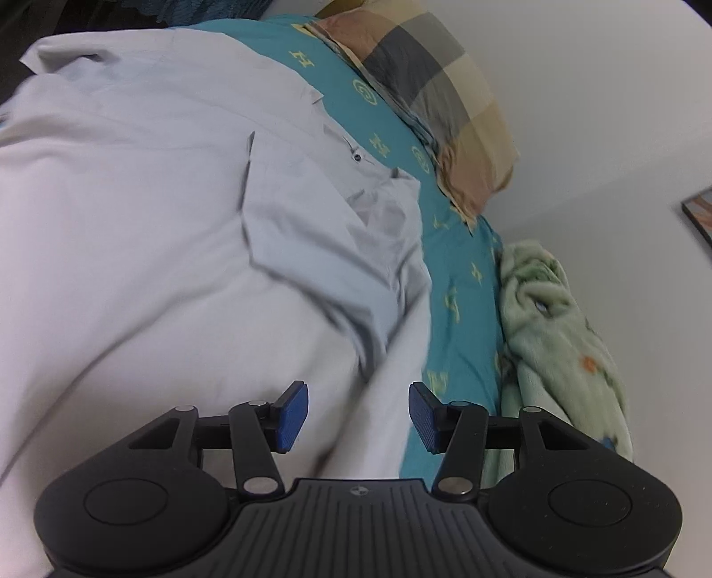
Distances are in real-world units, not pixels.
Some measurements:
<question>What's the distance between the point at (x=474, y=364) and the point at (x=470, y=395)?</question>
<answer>6.7 cm</answer>
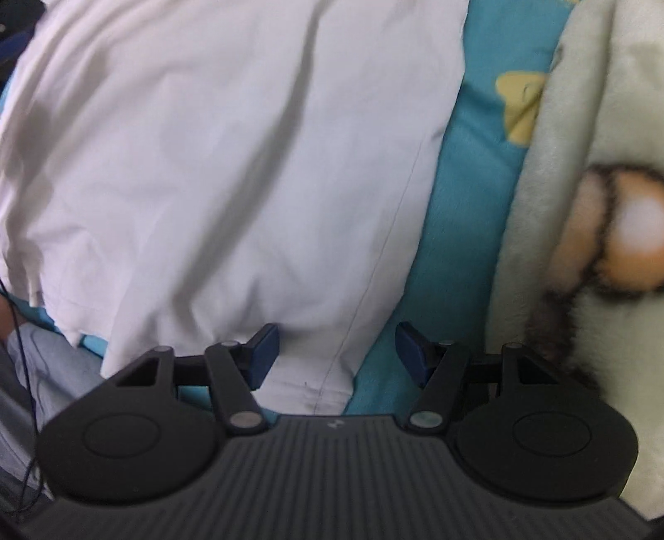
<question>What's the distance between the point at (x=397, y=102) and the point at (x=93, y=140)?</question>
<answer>20.1 cm</answer>
